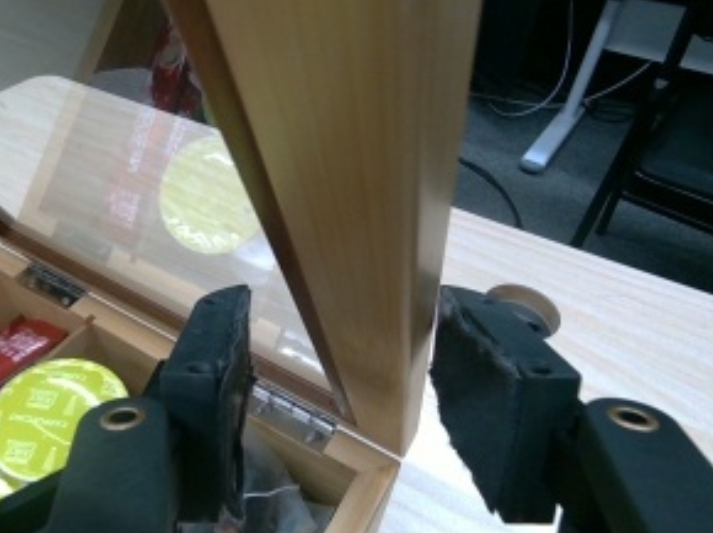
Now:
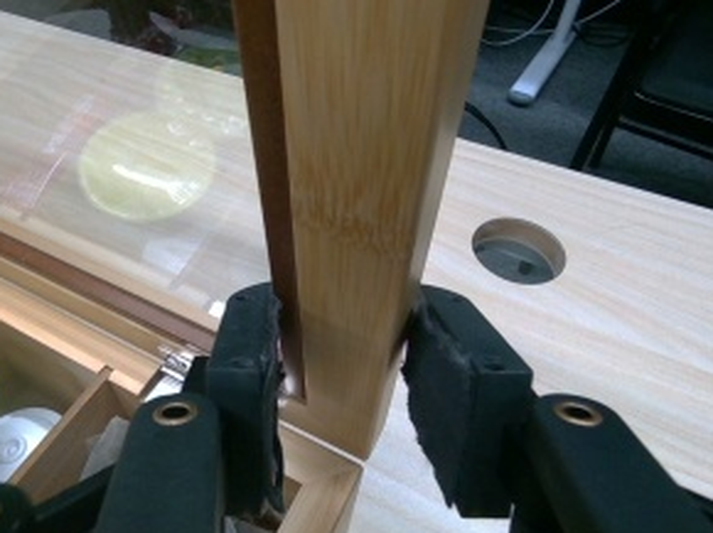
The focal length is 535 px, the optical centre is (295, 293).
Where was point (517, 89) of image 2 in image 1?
[528, 158]
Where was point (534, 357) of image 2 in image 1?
hidden
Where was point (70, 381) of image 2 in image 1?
hidden
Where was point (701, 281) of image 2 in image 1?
[673, 344]
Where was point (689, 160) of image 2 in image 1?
[692, 232]
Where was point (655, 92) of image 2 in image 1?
[653, 171]
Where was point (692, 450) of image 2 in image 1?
hidden
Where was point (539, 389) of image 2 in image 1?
hidden
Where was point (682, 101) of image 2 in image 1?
[678, 181]
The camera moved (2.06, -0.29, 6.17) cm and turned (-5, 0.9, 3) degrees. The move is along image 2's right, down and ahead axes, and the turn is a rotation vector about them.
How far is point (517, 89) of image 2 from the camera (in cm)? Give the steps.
In image 1: (528, 158)
Lens distortion: small
Corrected for the turn = (528, 158) rotated by (5, -0.9, -3) degrees = (516, 96)
Shift in y = 96 - 89 = 7 px, too small to triangulate
Depth ≈ 149.3 cm
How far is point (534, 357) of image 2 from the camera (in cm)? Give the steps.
In image 1: hidden, so can't triangulate
Depth ≈ 24.9 cm
